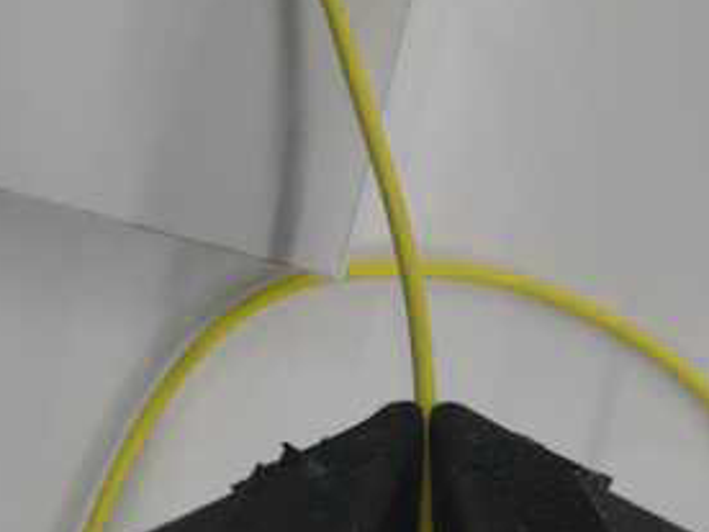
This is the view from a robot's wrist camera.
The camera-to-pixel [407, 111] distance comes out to 8.2 in.
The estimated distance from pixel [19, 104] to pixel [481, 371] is 2.7 in.
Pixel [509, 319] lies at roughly 8.4 in from the camera.
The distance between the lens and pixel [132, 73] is 7.3 in.
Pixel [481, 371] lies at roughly 8.4 in from the camera.
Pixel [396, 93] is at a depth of 8.2 in.
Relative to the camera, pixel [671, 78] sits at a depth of 8.2 in.
